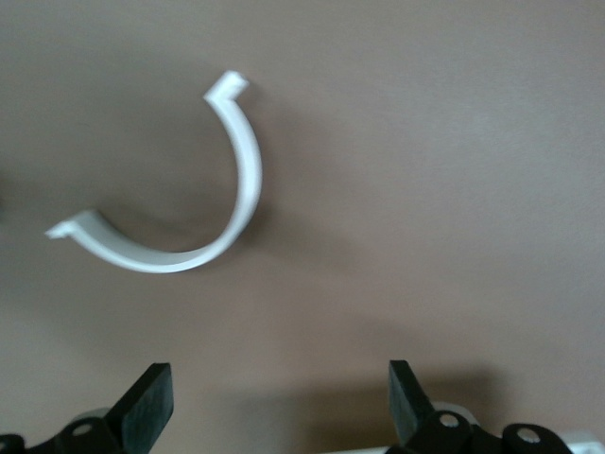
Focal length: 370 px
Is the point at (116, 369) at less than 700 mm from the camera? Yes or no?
yes

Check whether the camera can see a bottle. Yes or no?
no

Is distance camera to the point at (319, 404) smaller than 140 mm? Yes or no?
no

